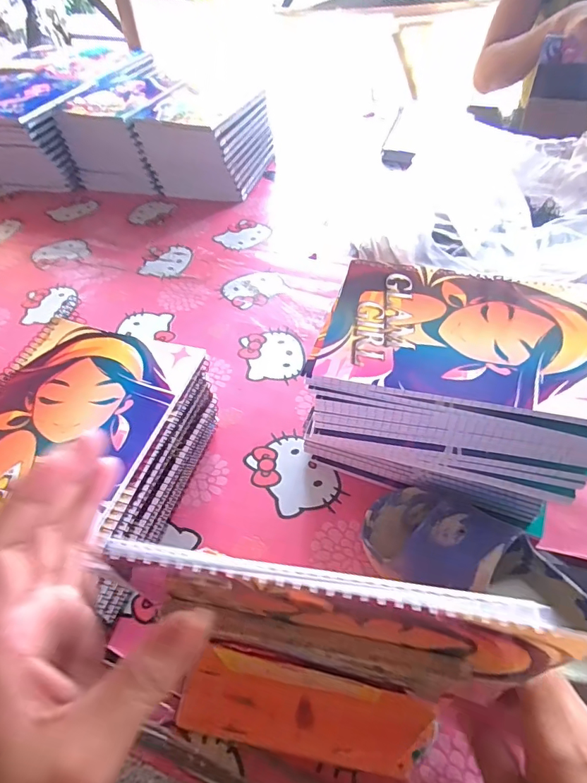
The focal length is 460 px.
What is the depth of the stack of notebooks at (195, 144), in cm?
79.9
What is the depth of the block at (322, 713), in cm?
29.7
